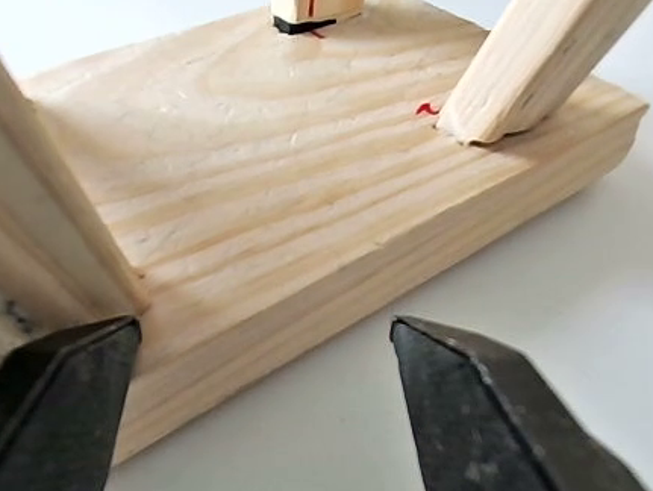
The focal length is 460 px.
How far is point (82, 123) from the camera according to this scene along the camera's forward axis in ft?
0.48

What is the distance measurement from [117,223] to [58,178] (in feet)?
0.16

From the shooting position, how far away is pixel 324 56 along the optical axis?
189mm

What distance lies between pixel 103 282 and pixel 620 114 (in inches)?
6.71

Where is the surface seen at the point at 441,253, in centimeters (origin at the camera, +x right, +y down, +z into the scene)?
(3.3, 0.3, 14.1)

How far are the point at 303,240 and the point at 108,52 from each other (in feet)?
0.42

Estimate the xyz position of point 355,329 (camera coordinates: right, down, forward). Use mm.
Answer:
(8, 24, 130)

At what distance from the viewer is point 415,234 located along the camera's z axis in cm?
12.7

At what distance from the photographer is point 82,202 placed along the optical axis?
0.247 ft

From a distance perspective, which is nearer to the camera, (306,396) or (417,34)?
(306,396)

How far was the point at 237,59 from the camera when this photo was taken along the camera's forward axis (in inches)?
7.20

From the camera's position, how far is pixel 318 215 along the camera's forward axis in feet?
0.41

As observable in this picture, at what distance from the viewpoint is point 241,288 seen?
10.5cm

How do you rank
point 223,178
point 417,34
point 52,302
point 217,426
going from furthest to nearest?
point 417,34, point 223,178, point 217,426, point 52,302

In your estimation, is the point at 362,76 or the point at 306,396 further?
the point at 362,76

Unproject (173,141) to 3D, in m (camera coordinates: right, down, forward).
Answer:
(-0.048, -0.032, 0.143)

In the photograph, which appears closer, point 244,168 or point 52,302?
point 52,302

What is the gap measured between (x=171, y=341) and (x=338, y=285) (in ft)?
0.14

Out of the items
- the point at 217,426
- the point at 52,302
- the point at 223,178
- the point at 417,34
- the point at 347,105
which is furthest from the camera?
the point at 417,34

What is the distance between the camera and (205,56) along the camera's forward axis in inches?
7.23

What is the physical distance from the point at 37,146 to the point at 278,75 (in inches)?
4.88

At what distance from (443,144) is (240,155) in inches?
2.49

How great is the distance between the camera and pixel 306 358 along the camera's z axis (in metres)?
0.12
